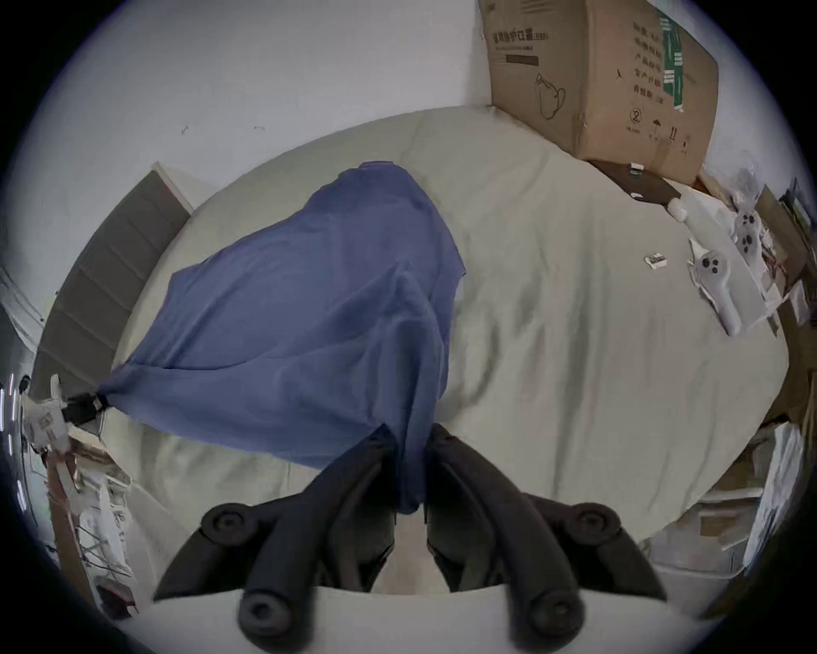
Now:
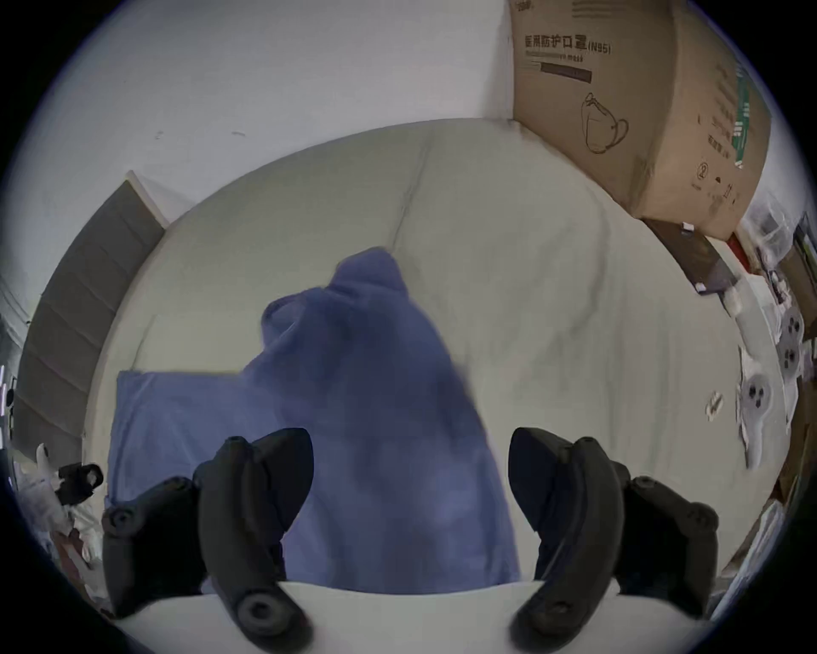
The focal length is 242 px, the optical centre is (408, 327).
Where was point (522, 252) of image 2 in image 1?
[476, 174]
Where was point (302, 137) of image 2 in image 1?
[317, 127]
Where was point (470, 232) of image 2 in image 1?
[443, 168]
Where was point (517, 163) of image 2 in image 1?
[485, 132]
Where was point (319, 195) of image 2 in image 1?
[339, 161]
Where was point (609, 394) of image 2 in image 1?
[536, 231]
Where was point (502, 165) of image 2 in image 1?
[472, 134]
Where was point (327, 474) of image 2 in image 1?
[348, 278]
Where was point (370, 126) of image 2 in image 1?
[373, 116]
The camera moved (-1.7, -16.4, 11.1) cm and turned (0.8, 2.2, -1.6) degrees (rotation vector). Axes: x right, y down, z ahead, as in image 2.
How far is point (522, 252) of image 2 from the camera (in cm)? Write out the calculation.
Same point in image 1: (476, 174)
Lens distortion: too large to triangulate
Depth: about 23.4 cm
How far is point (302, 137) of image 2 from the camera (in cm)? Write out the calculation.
Same point in image 1: (317, 127)
Lens distortion: too large to triangulate
Depth: about 59.0 cm
